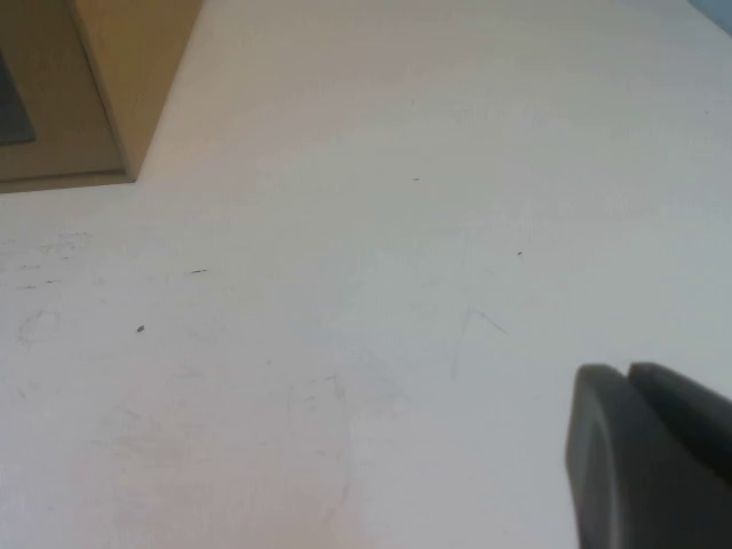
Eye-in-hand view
Guess how far the spot at pixel (x=729, y=296) is from the lens. I need it in centimetres. Number only.
26.6
How far is the spot at pixel (x=729, y=355) away from the spot at pixel (x=729, y=296) in centimetres? Number only.
3.1
what depth is the spot at pixel (x=729, y=355) at
I need it in centimetres. Number only.
24.5
Measure the spot at pixel (x=730, y=327) to the spot at pixel (x=630, y=339), straight line. I need it in centimetres. Number only.
3.6
At what distance from the camera does the spot at pixel (x=730, y=327) appear in centimetres? Number only.
25.4
